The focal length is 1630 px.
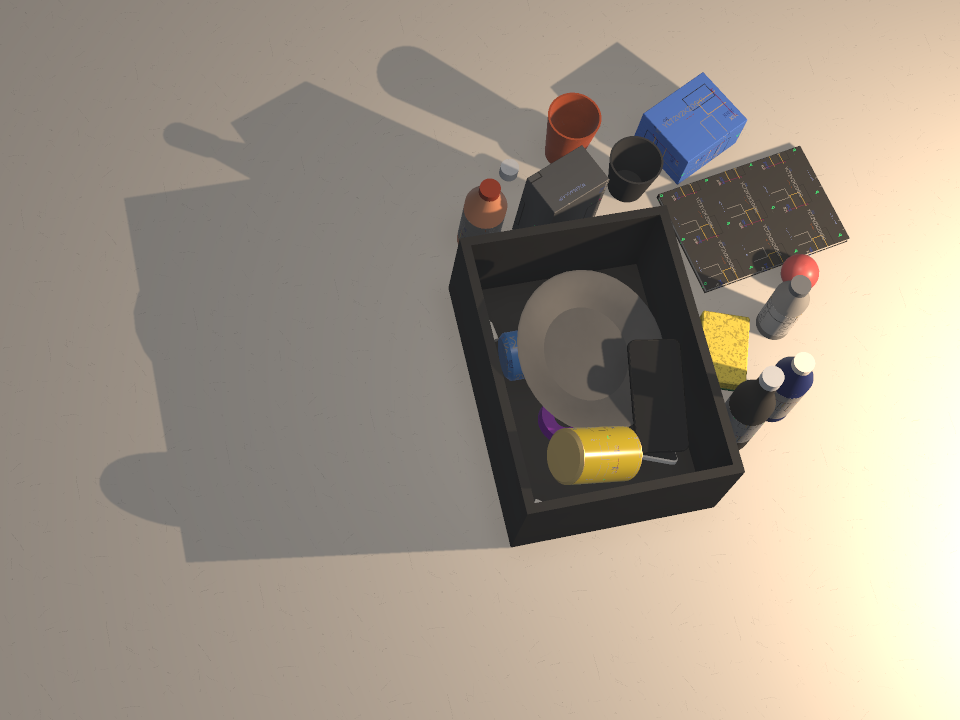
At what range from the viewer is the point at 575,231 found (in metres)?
2.27

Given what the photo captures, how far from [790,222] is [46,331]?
111.5 centimetres

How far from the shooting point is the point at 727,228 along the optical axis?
2.47 metres

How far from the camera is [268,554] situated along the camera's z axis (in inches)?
87.41

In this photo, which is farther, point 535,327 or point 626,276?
point 626,276

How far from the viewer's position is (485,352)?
7.201 ft

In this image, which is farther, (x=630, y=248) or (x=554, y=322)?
(x=630, y=248)

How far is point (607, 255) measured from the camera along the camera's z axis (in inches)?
93.74

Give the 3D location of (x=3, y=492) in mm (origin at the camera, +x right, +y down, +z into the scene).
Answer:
(-648, 180, 2211)

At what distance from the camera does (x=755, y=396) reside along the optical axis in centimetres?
218.7

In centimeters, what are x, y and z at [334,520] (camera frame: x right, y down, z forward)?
(-20.1, 22.2, 224.8)

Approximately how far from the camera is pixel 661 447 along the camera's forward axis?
2211mm

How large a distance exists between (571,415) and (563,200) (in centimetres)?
31.3

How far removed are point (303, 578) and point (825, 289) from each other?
0.90 m

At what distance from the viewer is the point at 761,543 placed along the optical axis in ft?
7.56

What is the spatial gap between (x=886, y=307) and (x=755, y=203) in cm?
25.3

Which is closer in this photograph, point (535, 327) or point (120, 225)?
point (535, 327)
